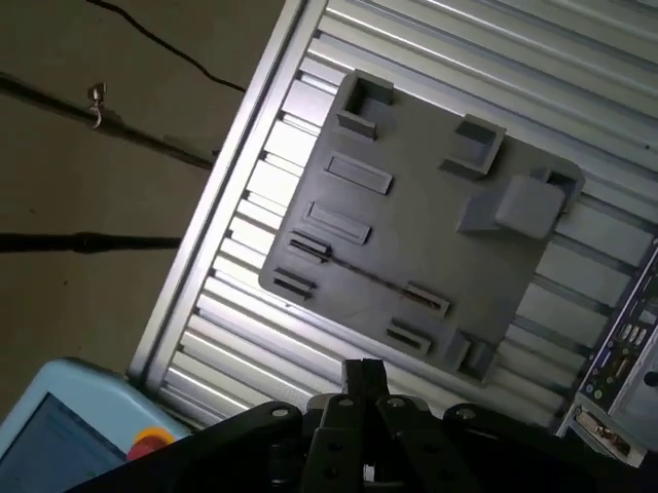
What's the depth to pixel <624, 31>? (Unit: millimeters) Approximately 332 millimeters
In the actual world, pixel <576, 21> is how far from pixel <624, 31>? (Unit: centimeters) Approximately 3.9 centimeters
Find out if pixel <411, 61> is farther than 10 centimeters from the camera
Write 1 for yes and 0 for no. 1
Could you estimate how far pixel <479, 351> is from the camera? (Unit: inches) Approximately 13.3 inches
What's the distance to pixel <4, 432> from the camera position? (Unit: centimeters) Approximately 36.1 centimeters
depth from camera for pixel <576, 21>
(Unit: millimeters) Approximately 336 millimeters
